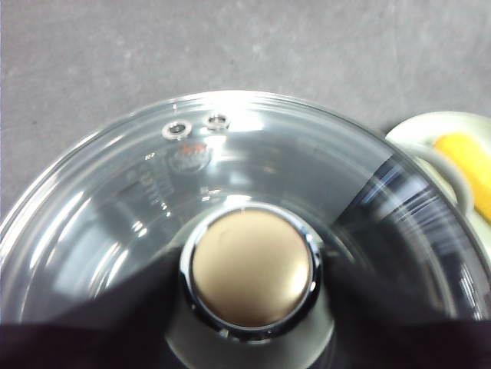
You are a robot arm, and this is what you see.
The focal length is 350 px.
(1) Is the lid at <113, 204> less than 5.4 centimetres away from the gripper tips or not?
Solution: no
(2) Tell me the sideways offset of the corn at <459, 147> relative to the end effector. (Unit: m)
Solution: right 0.200 metres
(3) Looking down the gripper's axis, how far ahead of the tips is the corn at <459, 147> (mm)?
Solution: 213 millimetres
